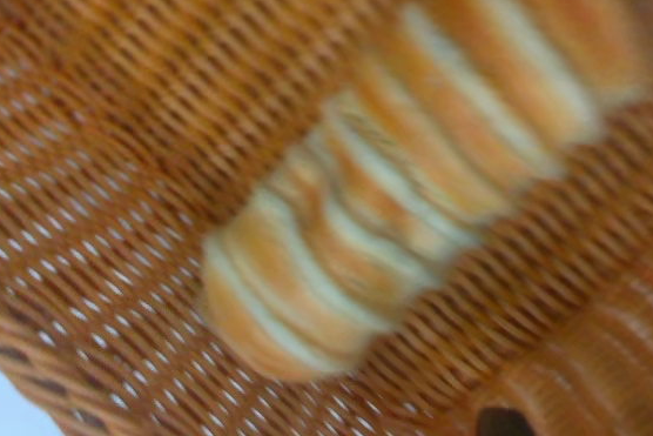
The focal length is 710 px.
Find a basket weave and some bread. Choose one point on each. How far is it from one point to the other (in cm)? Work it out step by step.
Basket weave: pixel (125, 289), depth: about 21.3 cm
Bread: pixel (382, 228), depth: about 20.3 cm
Offset in the image plane: about 7.8 cm
Depth offset = 21.3 - 20.3 = 1.0 cm
Distance = sqrt(offset in the image plane^2 + depth offset^2) = sqrt(7.8^2 + 1.0^2) = 7.9 cm
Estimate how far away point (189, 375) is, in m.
0.211
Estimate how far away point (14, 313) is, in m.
0.186
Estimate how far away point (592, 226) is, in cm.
23.4
